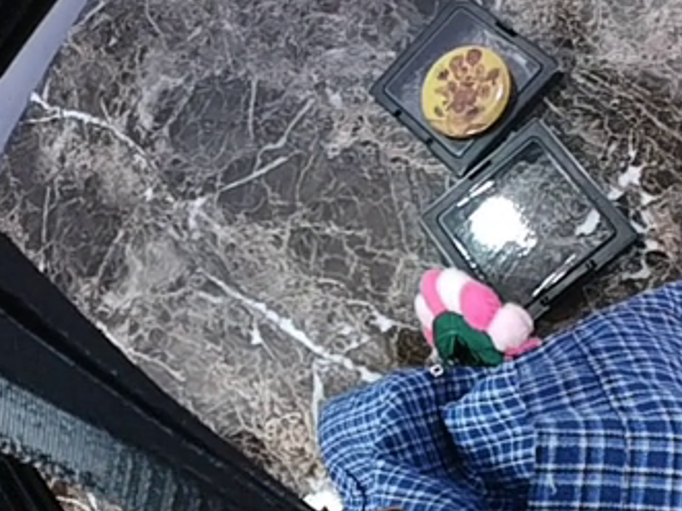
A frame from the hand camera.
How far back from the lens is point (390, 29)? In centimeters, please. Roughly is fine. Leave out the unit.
36
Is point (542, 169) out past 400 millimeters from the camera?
no
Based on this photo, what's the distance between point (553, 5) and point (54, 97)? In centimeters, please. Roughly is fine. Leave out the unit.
37
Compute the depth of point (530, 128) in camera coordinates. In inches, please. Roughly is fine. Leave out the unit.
12
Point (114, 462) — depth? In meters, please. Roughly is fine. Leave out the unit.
0.08
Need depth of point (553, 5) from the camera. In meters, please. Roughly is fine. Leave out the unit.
0.31
